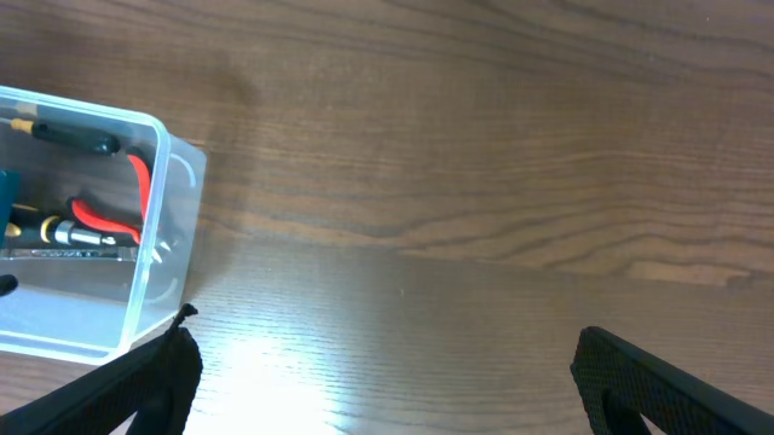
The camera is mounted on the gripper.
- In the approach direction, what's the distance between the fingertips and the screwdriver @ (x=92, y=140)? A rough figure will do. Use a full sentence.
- Moving straight along its axis, the tool tip reaches the level of the screwdriver @ (x=92, y=140) after 28 cm.
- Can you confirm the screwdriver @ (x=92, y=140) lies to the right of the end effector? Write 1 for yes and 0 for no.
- 0
